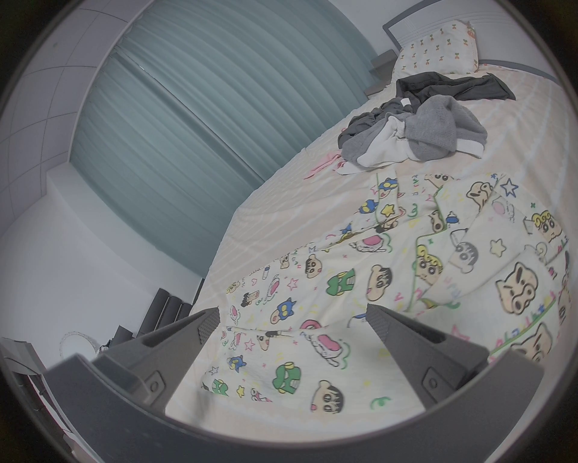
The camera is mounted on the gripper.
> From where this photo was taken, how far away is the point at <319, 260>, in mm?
~276 millimetres
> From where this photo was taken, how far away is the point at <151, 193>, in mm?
~1351 millimetres
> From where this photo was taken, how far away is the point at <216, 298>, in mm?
~501 millimetres
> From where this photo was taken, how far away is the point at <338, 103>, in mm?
~1102 millimetres
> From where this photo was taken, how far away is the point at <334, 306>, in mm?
~199 millimetres
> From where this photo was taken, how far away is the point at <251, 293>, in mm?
~375 millimetres
